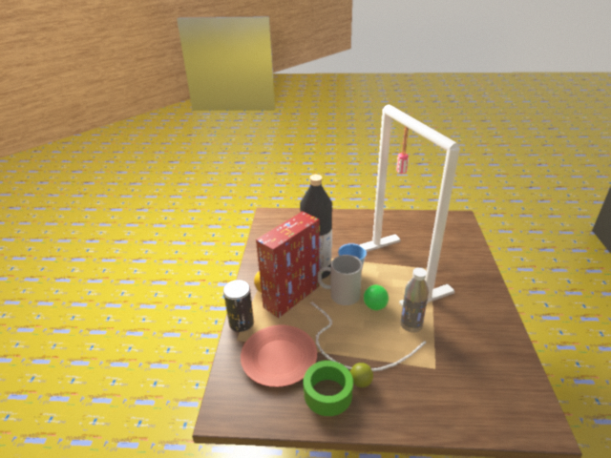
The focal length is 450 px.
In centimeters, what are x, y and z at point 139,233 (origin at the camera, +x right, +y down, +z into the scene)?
(-96.8, 2.5, 262.8)

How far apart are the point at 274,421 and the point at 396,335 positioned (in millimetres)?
372

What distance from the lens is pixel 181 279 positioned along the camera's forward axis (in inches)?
89.97

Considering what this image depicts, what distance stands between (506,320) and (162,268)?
1.743 m

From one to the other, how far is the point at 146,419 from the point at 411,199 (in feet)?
6.443

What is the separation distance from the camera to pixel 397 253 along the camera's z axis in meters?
1.397

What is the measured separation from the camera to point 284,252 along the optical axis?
1087 mm

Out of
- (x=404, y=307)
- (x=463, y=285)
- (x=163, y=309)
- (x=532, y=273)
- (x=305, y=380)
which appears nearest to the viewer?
(x=305, y=380)

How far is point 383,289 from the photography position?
117.2 centimetres

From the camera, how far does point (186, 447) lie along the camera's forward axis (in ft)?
5.110

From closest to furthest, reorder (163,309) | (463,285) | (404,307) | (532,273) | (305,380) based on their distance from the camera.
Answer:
(305,380), (404,307), (463,285), (163,309), (532,273)

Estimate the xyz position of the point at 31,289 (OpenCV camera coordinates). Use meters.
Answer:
(-1.365, 0.302, 2.245)

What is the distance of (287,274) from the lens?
113.5 cm

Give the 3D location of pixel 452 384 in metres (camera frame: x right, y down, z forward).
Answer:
(0.328, 0.347, 1.006)

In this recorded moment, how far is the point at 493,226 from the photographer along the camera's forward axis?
8.546 ft

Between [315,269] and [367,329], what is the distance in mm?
212

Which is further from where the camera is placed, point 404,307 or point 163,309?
point 163,309

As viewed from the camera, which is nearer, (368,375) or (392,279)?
(368,375)

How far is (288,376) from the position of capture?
3.344 feet

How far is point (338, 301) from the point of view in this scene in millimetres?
1216

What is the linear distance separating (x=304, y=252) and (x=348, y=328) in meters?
0.226

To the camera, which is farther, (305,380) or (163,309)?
(163,309)

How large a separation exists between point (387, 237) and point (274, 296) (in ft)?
1.575
